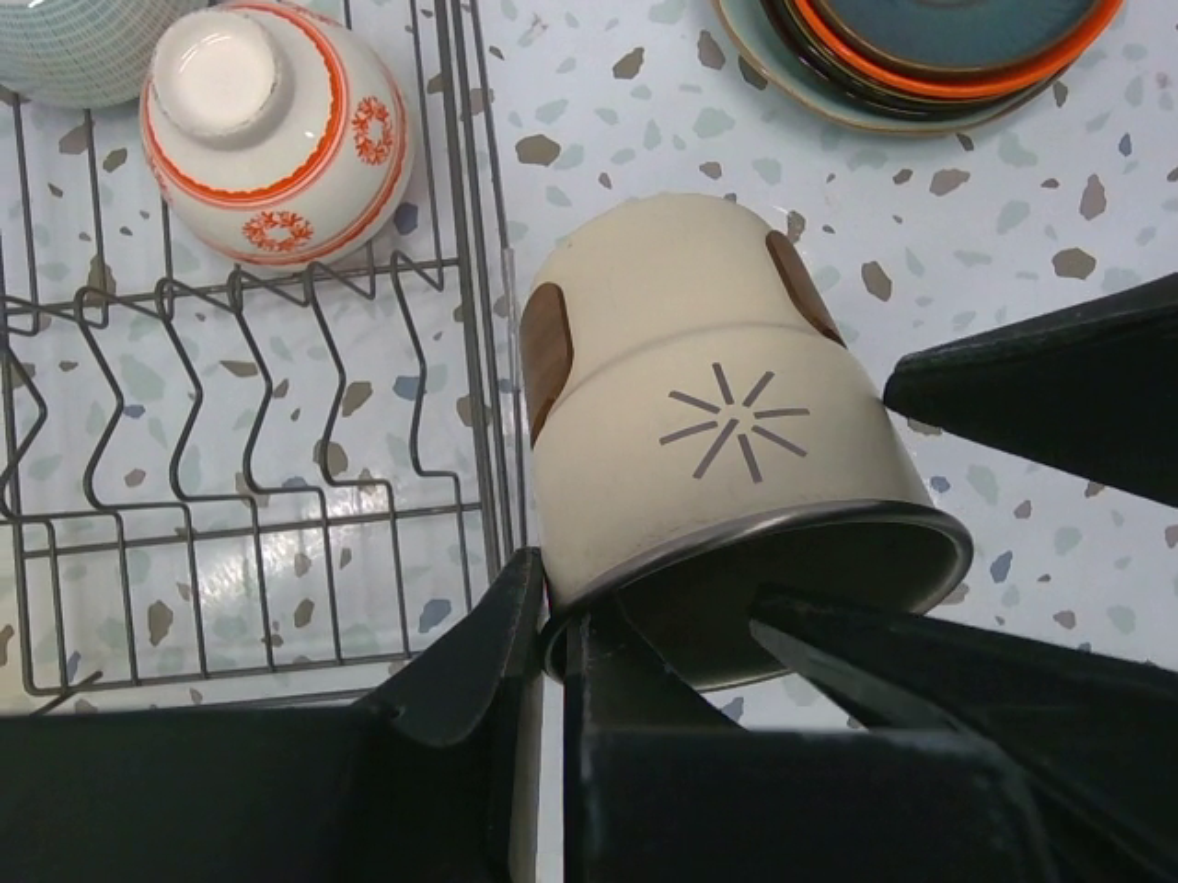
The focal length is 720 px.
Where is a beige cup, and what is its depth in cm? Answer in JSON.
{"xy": [718, 451], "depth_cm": 10.8}
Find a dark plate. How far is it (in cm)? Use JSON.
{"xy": [923, 37], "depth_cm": 30.1}
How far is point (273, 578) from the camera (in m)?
0.335
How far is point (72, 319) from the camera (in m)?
0.337
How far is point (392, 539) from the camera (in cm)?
33.6
